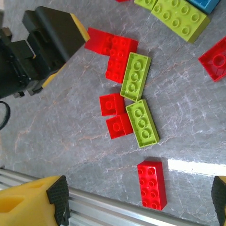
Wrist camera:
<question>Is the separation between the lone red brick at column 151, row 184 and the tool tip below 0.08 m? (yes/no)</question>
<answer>No</answer>
